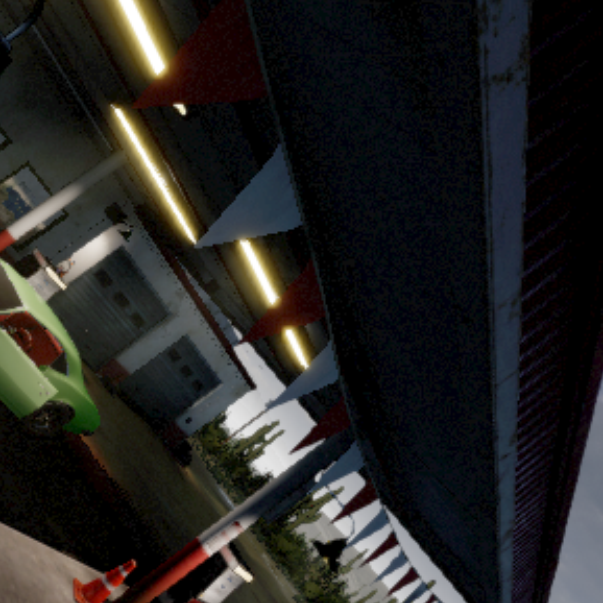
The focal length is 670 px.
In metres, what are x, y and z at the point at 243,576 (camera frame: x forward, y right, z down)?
(8.43, -0.78, 3.69)

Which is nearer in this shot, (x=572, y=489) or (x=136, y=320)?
(x=572, y=489)

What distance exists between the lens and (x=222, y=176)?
7.62 meters

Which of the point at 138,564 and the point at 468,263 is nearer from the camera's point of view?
the point at 468,263

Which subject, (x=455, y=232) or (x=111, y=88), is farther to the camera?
(x=111, y=88)

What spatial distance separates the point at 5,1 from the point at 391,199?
12.4 metres

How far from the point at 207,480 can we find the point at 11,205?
74.8 ft

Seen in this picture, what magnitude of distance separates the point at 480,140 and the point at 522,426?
2.51 meters

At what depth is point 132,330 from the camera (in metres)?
21.8

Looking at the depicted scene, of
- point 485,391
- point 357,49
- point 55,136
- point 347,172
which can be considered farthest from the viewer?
point 55,136

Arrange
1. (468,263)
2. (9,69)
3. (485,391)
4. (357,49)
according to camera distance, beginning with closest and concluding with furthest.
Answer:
(468,263) < (357,49) < (485,391) < (9,69)

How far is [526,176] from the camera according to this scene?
259 cm

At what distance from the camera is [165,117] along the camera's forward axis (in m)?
8.33

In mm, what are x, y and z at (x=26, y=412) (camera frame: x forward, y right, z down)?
(9337, -3962, 1618)

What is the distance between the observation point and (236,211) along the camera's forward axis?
226 centimetres

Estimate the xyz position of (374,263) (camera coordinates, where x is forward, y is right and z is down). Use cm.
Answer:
(495, 52, -24)

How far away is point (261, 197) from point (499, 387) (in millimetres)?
1945

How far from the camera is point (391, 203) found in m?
4.04

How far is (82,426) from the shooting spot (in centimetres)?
1117

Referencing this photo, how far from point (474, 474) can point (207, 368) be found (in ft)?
67.8

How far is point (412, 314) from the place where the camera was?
16.1 feet

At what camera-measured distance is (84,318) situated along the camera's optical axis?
66.8 feet

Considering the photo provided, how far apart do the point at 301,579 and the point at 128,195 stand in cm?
3344
